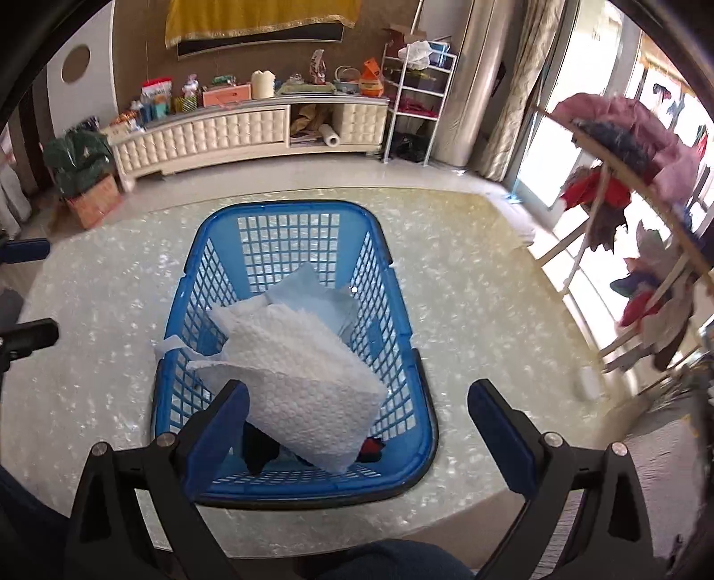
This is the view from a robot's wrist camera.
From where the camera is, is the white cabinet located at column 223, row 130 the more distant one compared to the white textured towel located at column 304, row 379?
yes

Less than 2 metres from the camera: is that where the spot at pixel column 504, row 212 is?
yes

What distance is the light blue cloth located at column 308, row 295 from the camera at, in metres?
0.294 metres

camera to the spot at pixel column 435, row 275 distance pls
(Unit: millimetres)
428 millimetres

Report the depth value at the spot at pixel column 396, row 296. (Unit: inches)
8.7 inches

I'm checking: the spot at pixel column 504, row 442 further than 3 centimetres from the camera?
yes

